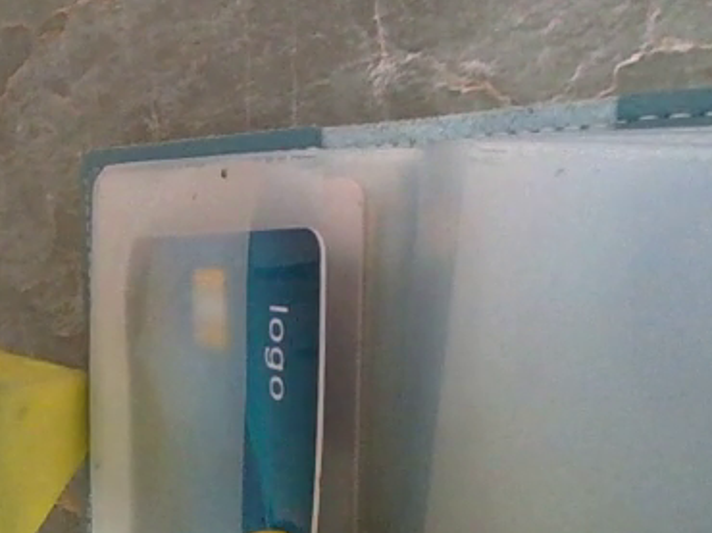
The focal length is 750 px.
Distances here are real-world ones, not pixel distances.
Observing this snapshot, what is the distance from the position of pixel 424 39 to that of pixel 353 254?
3.2cm

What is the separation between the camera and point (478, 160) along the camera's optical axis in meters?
0.10

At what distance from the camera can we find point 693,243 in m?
0.09

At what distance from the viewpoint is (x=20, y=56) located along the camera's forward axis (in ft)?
0.55

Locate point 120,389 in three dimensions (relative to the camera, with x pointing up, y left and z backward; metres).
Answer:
(-0.023, 0.043, -0.135)

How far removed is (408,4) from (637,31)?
0.108ft

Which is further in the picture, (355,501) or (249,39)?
(249,39)

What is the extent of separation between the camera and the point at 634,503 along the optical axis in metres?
0.09

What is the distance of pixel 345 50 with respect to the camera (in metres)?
0.12

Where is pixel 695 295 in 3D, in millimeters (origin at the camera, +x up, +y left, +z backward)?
(-3, -37, -84)

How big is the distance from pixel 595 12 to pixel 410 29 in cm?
2.6

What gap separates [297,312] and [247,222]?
0.098 ft

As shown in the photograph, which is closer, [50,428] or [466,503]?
[466,503]

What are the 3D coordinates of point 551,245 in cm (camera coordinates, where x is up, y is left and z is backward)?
(0.2, -2.3, -9.2)

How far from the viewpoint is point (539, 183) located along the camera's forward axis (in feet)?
0.31

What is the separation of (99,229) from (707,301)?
0.351 ft

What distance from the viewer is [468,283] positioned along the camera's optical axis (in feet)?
0.32

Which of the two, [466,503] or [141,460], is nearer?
[466,503]

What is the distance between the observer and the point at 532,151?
0.315 feet

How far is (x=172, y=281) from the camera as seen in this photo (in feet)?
0.42
